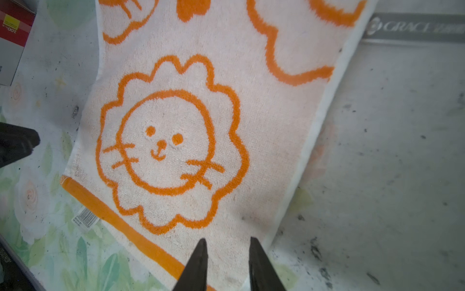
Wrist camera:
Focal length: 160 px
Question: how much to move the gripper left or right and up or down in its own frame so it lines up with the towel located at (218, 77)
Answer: Left by 6 millimeters / up by 80 millimeters.

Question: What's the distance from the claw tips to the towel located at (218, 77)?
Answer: Roughly 116 millimeters.

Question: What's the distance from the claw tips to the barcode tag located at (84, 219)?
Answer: Roughly 215 millimeters.

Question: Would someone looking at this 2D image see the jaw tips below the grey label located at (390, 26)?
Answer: Yes.

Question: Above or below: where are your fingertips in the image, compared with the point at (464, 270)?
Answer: Above.

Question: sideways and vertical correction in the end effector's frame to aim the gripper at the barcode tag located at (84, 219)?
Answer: Left by 180 millimeters / down by 75 millimeters.

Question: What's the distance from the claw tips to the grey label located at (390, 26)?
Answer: Roughly 162 millimeters.

